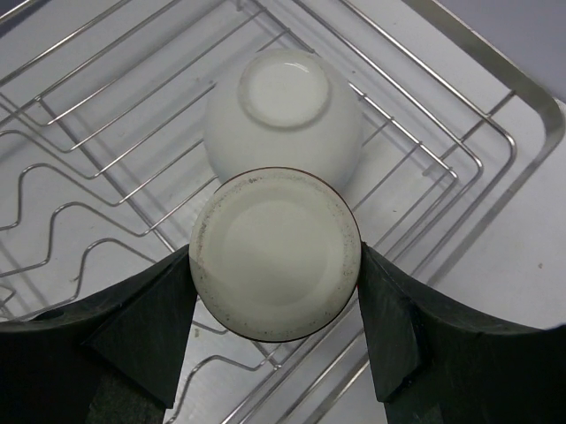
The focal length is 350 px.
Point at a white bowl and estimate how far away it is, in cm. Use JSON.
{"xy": [284, 110], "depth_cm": 20.2}
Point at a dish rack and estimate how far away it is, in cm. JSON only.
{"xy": [109, 180], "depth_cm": 27.8}
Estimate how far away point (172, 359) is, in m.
0.111
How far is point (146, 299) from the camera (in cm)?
9.2
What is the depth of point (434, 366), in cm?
6.6
